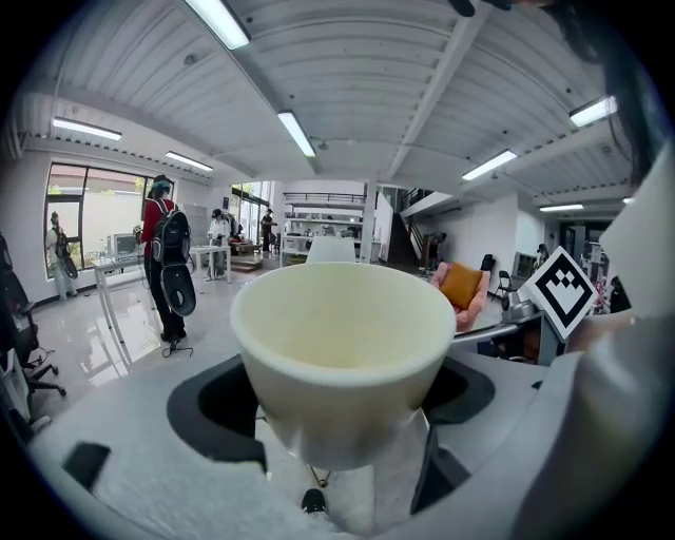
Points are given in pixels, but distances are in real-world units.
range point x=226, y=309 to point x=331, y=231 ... 2.62 meters
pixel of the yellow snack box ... not in the image
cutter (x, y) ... not visible
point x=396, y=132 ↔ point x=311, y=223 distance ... 2.52 meters
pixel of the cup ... x=343, y=347
